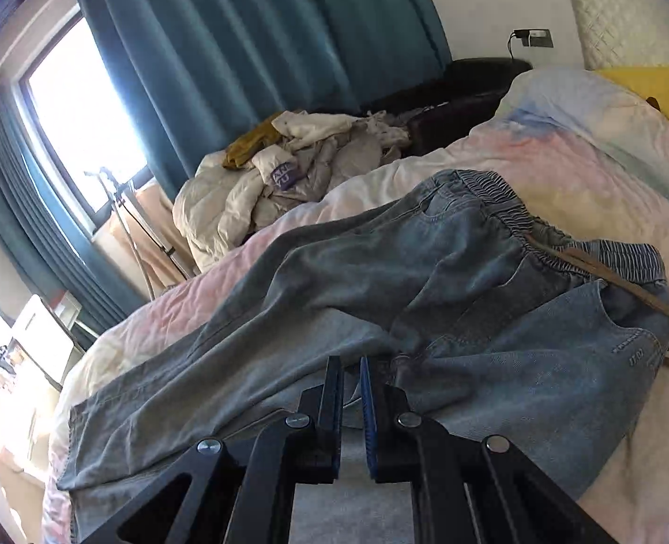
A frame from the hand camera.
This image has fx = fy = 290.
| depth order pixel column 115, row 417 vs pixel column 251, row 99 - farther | pixel column 251, row 99 |
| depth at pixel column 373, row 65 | 122.4 centimeters |
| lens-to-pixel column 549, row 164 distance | 38.8 centimeters |
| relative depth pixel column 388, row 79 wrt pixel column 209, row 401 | 97.8 centimeters |
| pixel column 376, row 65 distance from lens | 123.0 centimeters |
